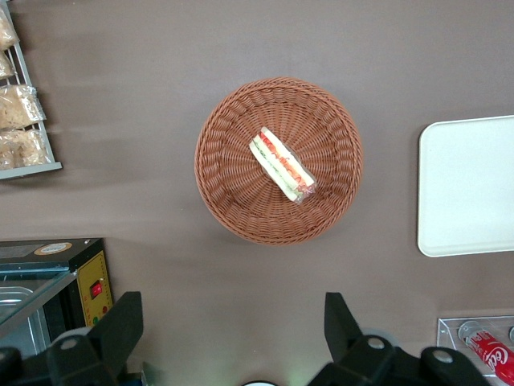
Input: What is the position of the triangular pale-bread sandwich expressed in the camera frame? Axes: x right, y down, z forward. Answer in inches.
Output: (1.5, -2.1, 19.9)
